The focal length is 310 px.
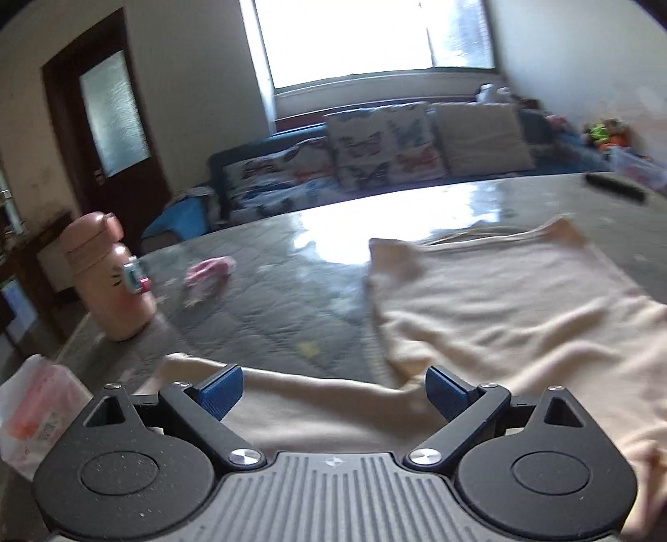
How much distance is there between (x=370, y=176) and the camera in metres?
1.591

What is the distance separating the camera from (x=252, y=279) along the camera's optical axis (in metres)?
0.363

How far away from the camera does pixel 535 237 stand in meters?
0.326

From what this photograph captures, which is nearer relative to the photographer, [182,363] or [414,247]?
[182,363]

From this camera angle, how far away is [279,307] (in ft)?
1.002

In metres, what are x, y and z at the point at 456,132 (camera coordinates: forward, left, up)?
(1.542, -0.703, 0.940)

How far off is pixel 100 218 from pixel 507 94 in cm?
231.8

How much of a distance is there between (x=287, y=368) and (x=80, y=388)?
0.704 feet

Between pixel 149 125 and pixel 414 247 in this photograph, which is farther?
pixel 149 125

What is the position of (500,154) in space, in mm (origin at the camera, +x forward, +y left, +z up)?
(1533, -980, 831)

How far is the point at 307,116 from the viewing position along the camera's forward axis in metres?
1.826

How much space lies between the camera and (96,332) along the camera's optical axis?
0.337m

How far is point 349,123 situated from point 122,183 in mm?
1762

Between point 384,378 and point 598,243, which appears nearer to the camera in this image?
point 384,378

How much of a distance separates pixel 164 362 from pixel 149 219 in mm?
2259

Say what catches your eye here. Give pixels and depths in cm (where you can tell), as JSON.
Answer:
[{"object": "pink bottle", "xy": [111, 284], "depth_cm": 28.4}, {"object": "tissue pack", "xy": [33, 409]}, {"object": "garment", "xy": [500, 300], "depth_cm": 25.3}]

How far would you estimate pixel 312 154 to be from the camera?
5.219 ft

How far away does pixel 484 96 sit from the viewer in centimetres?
162.1
